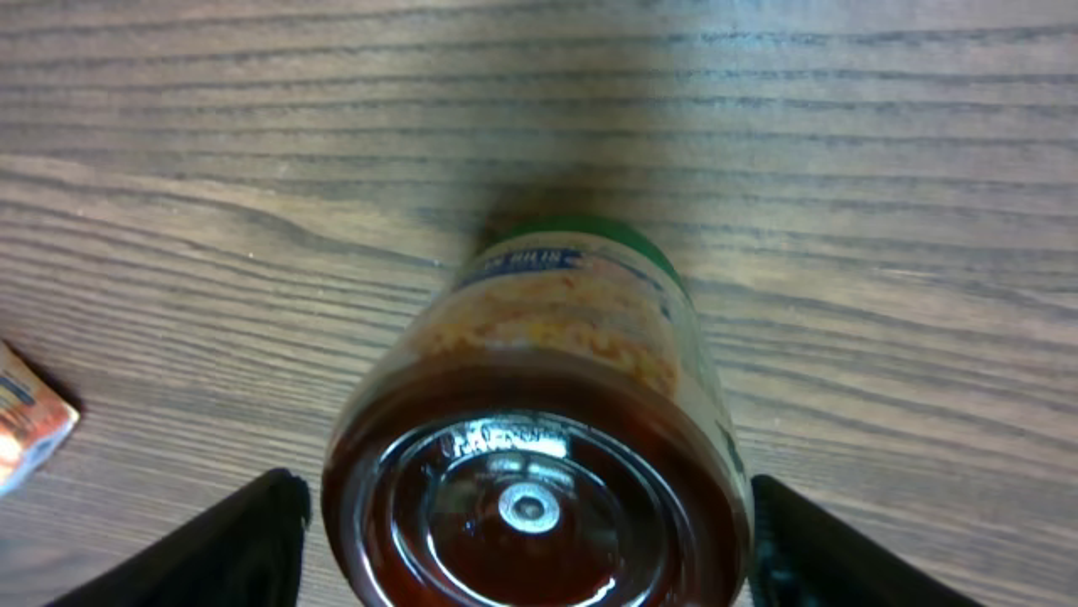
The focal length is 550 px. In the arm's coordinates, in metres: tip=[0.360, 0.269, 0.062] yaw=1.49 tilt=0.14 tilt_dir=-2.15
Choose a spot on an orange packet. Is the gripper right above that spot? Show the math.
Orange packet: at (39, 418)
Going straight down, the gripper lands at: (532, 501)
Offset right in the image ≈ -0.175 m
Offset up in the image ≈ -0.035 m, after correcting for the viewing angle (in raw pixels, the point is above the landing spot)
Image right, in the arm's axes = (cos(yaw), sin(yaw)) = (cos(1.49), sin(1.49)) = (0.081, 0.997)
Image up, in the arm's axes = (-sin(yaw), cos(yaw)) = (-0.997, 0.081)
Move = offset right × image right + offset up × image up = -0.175 × (0.081, 0.997) + (-0.035) × (-0.997, 0.081) = (0.021, -0.177) m
Target = tip + move = (0.360, 0.269) + (0.021, -0.177) = (0.381, 0.092) m
Length of the move = √(0.021² + (-0.177)²) = 0.178 m
Lined up (within 0.02 m)? 0.178 ≥ 0.02, so no
